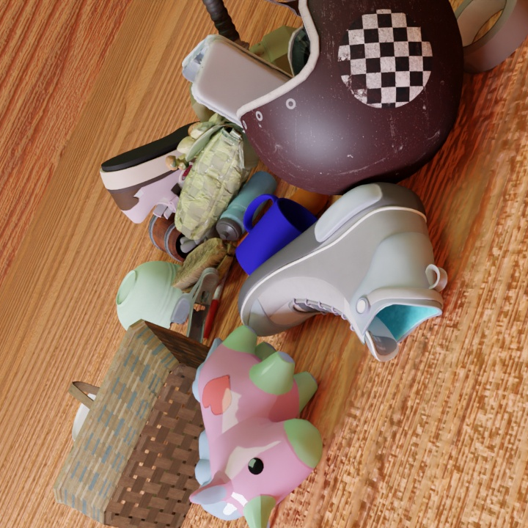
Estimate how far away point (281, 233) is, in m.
0.783
